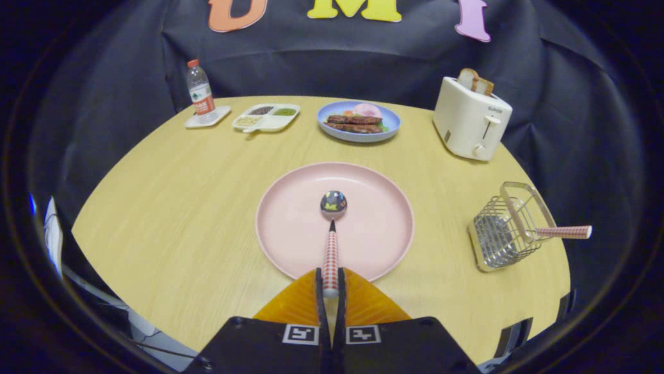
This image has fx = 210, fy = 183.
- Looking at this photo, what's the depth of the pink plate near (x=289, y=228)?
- 255 mm
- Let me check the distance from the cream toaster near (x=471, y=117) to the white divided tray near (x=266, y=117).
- 475 mm
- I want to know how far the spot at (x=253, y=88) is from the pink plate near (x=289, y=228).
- 750 mm
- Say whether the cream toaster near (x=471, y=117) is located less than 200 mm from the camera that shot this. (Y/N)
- N
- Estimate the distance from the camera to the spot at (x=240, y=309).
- 166 mm
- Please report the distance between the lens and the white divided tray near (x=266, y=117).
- 477 mm
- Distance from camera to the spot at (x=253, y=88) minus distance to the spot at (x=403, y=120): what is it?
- 175 mm
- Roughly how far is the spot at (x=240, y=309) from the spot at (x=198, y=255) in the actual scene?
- 102 mm
